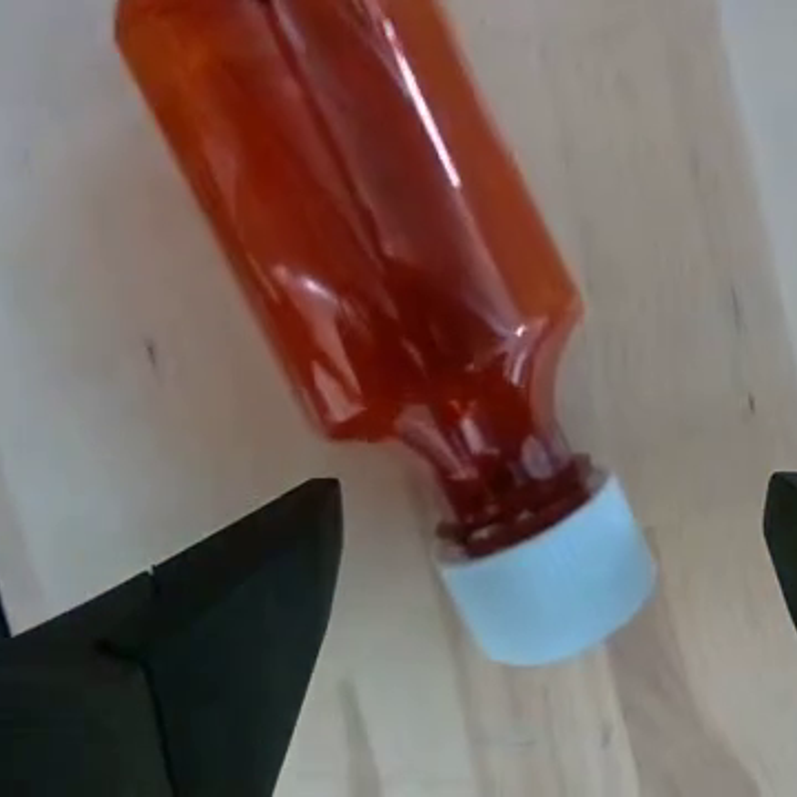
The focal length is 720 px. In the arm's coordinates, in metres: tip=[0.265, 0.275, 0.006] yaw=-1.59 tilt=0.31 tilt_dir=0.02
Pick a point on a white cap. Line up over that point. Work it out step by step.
White cap: at (556, 590)
Spot straight below the gripper: (574, 516)
Offset right in the picture ≈ -0.003 m
Offset up in the picture ≈ -0.009 m
Picture right, in the arm's axes = (cos(yaw), sin(yaw)) = (cos(-1.59), sin(-1.59)) = (-0.019, -1.000)
Picture up, in the arm's axes = (-sin(yaw), cos(yaw)) = (1.000, -0.019)
Move = offset right × picture right + offset up × picture up = -0.003 × (-0.019, -1.000) + (-0.009) × (1.000, -0.019) = (-0.009, 0.003) m
New position = tip + move = (0.265, 0.275) + (-0.009, 0.003) = (0.256, 0.278) m
Distance to move = √((-0.009)² + 0.003²) = 0.009 m
Lined up already (within 0.02 m)? 0.009 < 0.02, so yes
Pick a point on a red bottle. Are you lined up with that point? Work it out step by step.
Red bottle: at (311, 91)
Spot straight below the gripper: (574, 516)
Offset right in the picture ≈ -0.035 m
Offset up in the picture ≈ 0.056 m
Picture right, in the arm's axes = (cos(yaw), sin(yaw)) = (cos(-1.59), sin(-1.59)) = (-0.019, -1.000)
Picture up, in the arm's axes = (-sin(yaw), cos(yaw)) = (1.000, -0.019)
Move = offset right × picture right + offset up × picture up = -0.035 × (-0.019, -1.000) + 0.056 × (1.000, -0.019) = (0.057, 0.034) m
New position = tip + move = (0.265, 0.275) + (0.057, 0.034) = (0.322, 0.309) m
Distance to move = √(0.057² + 0.034²) = 0.066 m
Lined up (within 0.02 m)? 0.066 ≥ 0.02, so no
